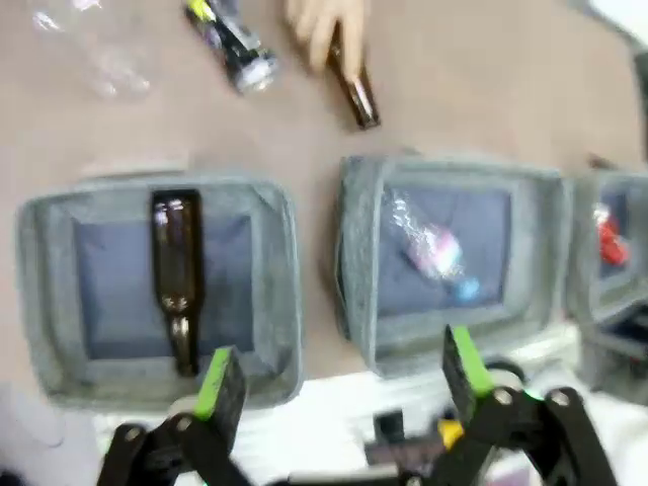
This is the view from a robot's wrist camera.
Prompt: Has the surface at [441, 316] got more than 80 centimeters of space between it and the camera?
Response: No.

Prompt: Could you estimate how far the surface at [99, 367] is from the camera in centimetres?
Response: 36.2 centimeters.

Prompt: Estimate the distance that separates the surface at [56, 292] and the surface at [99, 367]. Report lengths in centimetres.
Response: 10.2 centimeters.

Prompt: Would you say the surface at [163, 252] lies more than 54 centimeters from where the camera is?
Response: No.

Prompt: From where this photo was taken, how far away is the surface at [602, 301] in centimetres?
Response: 53.2 centimeters.

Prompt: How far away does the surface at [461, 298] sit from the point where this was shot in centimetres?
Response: 47.3 centimeters.

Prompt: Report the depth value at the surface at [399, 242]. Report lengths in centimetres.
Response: 44.2 centimeters.

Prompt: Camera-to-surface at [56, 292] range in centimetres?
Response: 33.2 centimeters.

